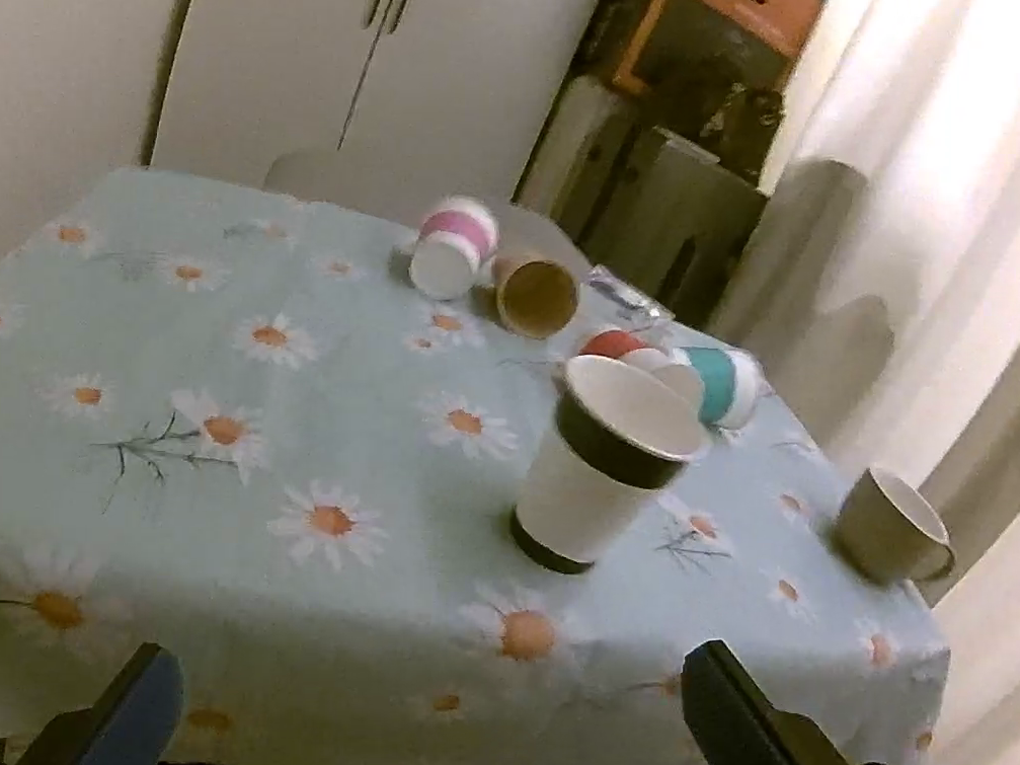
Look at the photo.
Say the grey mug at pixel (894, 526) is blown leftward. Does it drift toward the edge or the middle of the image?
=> the middle
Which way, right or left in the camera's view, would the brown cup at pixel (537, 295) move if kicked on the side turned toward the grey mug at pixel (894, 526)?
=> left
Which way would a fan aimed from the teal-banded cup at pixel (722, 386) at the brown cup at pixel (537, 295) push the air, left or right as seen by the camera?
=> left
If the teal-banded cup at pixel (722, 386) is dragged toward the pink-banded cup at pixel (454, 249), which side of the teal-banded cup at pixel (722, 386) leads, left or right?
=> left
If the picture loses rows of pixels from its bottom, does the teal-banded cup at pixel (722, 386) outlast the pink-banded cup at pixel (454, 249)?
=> no
